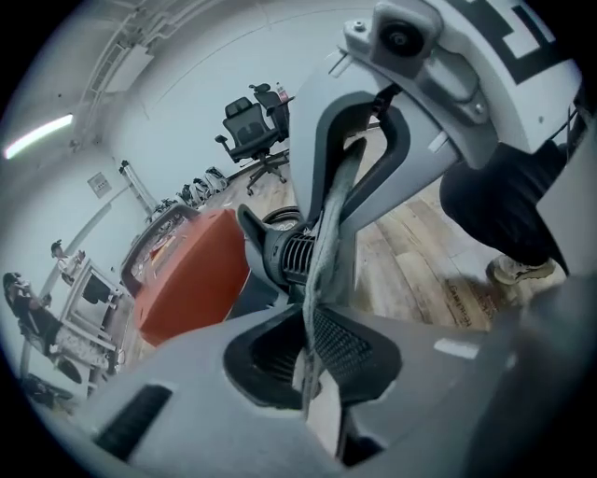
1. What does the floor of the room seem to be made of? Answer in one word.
Wood
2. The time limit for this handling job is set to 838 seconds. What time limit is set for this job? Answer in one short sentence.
The time limit is 838 seconds.
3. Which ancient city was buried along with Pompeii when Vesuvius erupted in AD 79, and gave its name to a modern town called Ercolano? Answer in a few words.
Herculaneum
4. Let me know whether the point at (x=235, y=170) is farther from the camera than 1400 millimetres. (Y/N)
Y
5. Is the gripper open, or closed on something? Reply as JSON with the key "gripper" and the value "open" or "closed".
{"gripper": "closed"}
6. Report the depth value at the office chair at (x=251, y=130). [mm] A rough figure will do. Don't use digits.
one thousand four hundred twenty-seven millimetres
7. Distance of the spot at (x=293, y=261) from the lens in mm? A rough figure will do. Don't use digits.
one hundred twenty-eight millimetres
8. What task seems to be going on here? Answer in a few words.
Handling a thin, flat greyish item
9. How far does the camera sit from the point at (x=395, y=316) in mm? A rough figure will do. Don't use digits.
three hundred fifty-two millimetres
